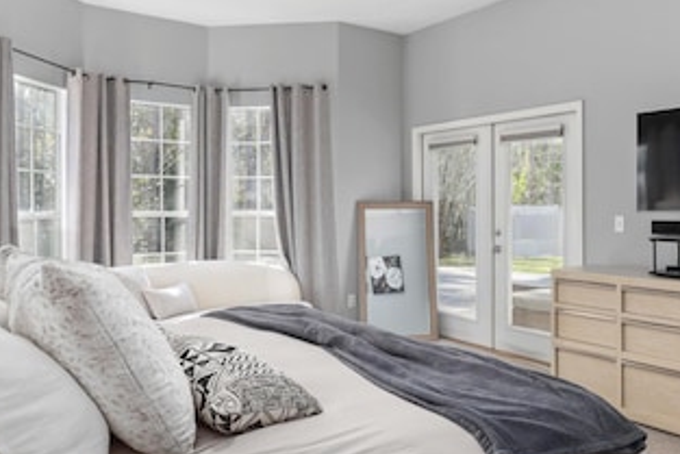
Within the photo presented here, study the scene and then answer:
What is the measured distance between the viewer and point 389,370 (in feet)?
6.28

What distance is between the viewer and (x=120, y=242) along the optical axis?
15.9 feet

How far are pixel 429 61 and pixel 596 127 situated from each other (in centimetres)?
183

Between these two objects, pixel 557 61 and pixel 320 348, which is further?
pixel 557 61

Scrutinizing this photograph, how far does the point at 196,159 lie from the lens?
17.2ft

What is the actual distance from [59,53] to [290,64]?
5.78ft

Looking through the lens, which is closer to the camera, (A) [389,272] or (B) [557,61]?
(B) [557,61]

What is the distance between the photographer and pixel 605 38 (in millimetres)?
3866

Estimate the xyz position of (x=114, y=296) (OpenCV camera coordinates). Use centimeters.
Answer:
(-51, 16, 144)

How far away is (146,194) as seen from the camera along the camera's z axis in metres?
5.18

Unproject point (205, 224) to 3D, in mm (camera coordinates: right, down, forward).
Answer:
(-1112, -24, 5221)

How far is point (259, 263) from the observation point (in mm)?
4908

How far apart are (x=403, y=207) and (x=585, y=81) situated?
1.91m

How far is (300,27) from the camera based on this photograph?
5.25m

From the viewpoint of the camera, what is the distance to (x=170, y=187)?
5.29 metres

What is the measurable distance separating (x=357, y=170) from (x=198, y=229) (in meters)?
1.44

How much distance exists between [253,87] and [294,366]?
3742 millimetres

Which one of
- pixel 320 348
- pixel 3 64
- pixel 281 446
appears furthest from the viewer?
pixel 3 64

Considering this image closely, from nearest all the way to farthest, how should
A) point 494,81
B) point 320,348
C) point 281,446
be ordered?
point 281,446 → point 320,348 → point 494,81

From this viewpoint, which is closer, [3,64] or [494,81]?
[3,64]

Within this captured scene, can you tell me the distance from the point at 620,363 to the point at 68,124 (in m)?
4.17

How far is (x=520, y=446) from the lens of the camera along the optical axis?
4.35 ft

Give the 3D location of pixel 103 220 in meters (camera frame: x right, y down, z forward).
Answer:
(-1.77, -0.06, 4.77)
